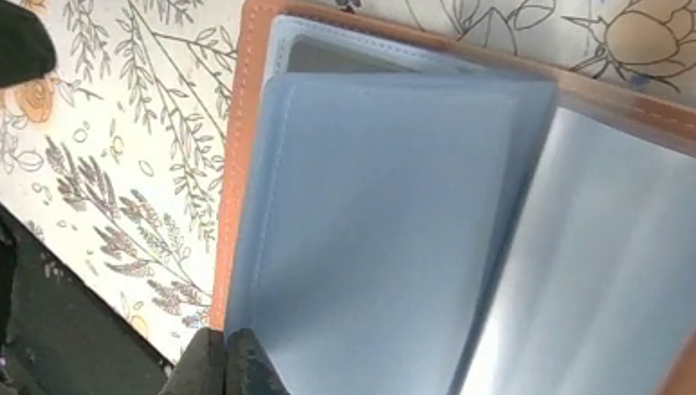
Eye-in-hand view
the point at (240, 127) depth value: 22.5cm
dist the point at (689, 294) to the point at (267, 141): 8.4cm
distance the point at (502, 96) to the point at (336, 226): 4.1cm
true distance the point at (220, 285) to the point at (302, 69): 7.8cm
